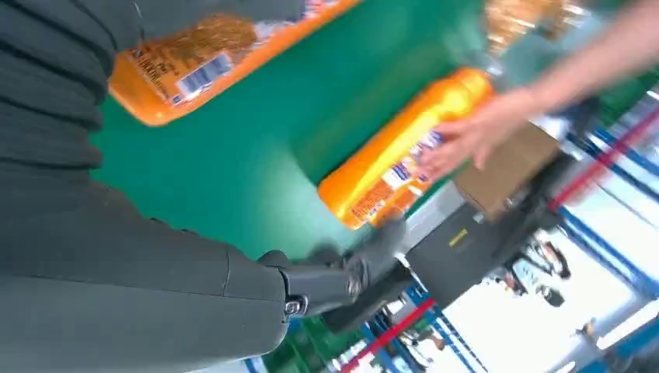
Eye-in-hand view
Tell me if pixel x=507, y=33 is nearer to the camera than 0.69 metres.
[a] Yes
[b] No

a

